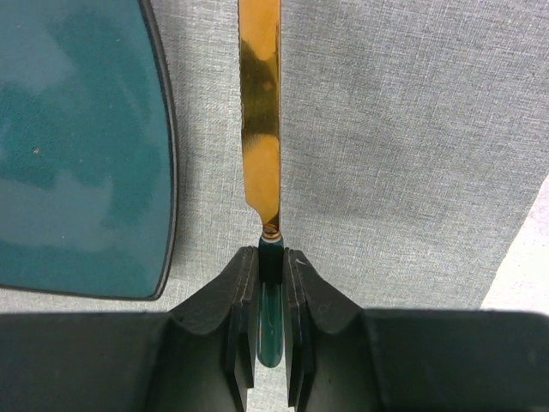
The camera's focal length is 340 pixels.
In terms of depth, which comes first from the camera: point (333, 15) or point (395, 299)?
point (333, 15)
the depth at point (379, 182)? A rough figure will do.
roughly 17 cm
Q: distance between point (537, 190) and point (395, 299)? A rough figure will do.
roughly 9 cm
